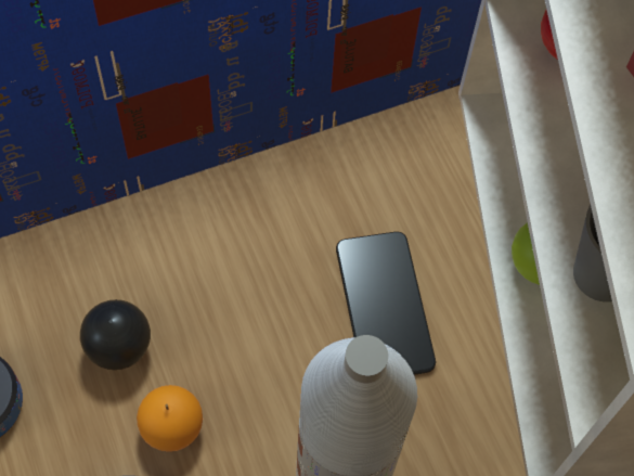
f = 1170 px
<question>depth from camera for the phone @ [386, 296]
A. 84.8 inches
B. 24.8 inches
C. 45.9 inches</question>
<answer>C</answer>
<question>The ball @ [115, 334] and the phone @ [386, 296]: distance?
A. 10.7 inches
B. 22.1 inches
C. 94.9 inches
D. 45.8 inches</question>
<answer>A</answer>
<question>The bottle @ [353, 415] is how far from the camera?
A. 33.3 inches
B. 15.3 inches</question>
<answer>A</answer>
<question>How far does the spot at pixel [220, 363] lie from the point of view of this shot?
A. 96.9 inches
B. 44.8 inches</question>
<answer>B</answer>
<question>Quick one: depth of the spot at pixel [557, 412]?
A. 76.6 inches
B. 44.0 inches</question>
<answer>B</answer>
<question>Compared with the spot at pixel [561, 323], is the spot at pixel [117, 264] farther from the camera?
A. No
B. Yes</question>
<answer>B</answer>
